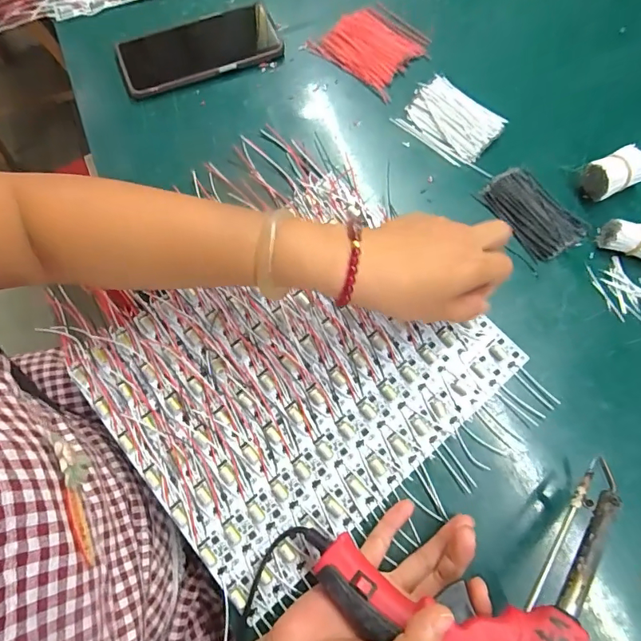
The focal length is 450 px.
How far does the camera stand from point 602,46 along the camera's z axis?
0.466 meters

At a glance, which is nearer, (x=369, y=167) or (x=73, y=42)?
(x=369, y=167)

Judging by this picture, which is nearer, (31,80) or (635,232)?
(635,232)

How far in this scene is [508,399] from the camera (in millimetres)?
358

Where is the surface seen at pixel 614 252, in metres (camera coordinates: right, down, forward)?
(0.252, -0.058, 0.391)

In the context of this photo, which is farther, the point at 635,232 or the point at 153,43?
the point at 153,43

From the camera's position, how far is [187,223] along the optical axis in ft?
0.981

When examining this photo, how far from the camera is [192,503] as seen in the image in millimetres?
336

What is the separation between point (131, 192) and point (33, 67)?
61.14 inches

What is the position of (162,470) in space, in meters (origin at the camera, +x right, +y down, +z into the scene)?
(-0.121, 0.115, 0.341)

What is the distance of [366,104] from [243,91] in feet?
0.425

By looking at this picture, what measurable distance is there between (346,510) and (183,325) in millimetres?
201

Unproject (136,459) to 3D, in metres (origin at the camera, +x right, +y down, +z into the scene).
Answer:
(-0.142, 0.108, 0.346)

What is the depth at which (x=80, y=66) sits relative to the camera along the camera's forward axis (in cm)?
47.4

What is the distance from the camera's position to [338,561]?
286 millimetres

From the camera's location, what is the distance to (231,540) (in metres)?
0.326

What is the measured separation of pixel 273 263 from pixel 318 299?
0.087 metres

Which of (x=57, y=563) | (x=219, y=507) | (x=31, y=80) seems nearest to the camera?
(x=57, y=563)

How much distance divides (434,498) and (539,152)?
0.330m

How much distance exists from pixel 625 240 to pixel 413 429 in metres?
0.237

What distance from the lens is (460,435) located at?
1.151 ft

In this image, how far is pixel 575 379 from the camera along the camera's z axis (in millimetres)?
361

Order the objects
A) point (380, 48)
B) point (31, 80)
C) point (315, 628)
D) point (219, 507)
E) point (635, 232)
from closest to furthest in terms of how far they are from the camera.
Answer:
point (315, 628) < point (219, 507) < point (635, 232) < point (380, 48) < point (31, 80)
